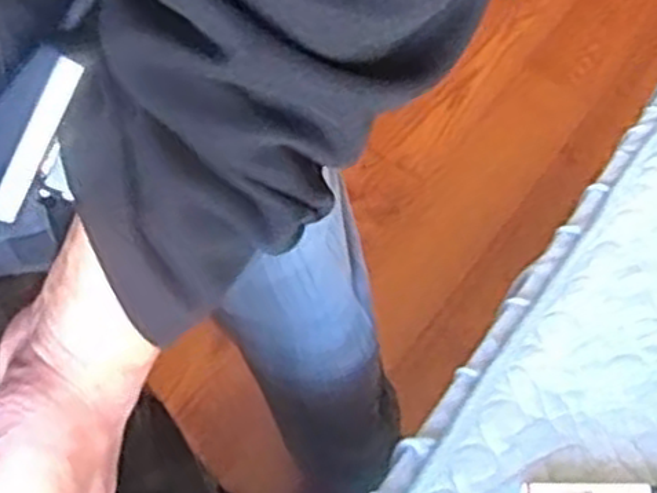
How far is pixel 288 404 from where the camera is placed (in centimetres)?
99.8

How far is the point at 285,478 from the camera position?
116.7 cm

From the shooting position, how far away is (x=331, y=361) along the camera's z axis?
2.799ft

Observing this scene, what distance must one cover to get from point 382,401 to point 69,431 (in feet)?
2.307

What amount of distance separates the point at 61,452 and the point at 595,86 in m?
1.272

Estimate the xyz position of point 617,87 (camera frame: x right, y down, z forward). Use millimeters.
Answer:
(485, -268, 1459)

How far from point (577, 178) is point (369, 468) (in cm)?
65.4

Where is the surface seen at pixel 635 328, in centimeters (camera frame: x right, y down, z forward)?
(26.0, 7.0, 73.5)

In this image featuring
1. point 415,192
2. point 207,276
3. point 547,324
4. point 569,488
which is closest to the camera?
point 207,276

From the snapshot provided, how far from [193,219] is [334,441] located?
2.200 feet

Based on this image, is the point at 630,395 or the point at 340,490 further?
the point at 340,490

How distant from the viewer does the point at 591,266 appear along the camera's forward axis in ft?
2.496

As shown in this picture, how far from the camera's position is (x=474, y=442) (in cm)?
68.0

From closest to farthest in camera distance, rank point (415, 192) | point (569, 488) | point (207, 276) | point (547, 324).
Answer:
point (207, 276) → point (569, 488) → point (547, 324) → point (415, 192)

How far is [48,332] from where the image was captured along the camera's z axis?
0.350 metres

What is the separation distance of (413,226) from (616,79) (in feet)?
1.447

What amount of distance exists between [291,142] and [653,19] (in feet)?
4.595

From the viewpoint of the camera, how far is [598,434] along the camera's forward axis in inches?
27.16

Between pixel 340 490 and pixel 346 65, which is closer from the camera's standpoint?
pixel 346 65

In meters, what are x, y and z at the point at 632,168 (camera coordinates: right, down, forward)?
(0.281, -0.072, 0.803)

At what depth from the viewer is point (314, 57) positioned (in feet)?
0.985

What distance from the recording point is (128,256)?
331 millimetres

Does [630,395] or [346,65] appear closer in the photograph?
[346,65]
